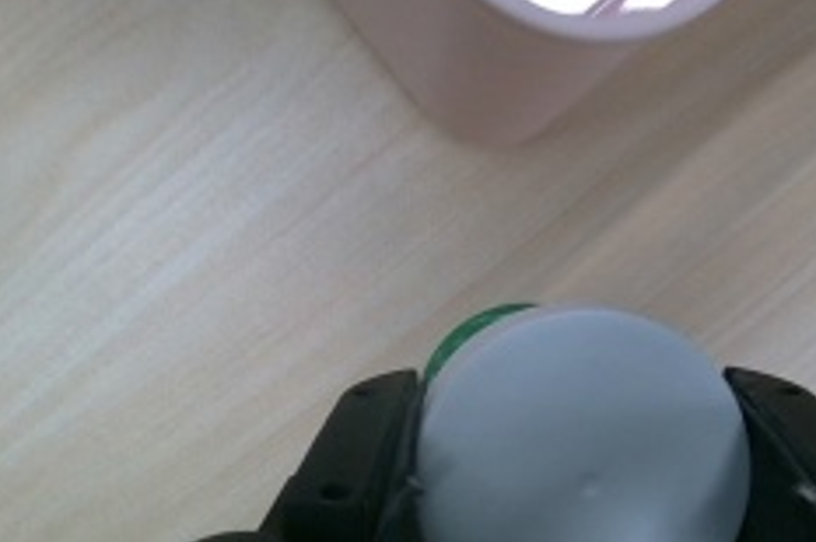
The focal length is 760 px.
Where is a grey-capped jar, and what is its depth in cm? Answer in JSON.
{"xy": [576, 466], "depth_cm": 9.0}
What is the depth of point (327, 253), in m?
0.22
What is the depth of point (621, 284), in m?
0.23
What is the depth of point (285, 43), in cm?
20.8
